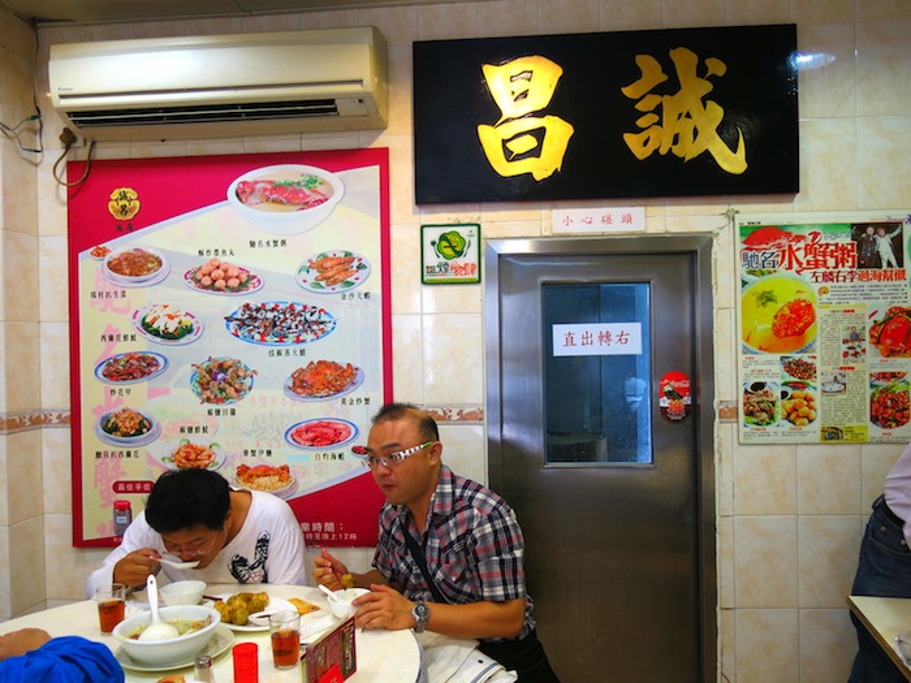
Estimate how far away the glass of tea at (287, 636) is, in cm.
159.3
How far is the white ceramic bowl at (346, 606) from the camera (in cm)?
186.1
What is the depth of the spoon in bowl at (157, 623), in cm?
162.0
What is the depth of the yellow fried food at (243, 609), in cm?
182.7
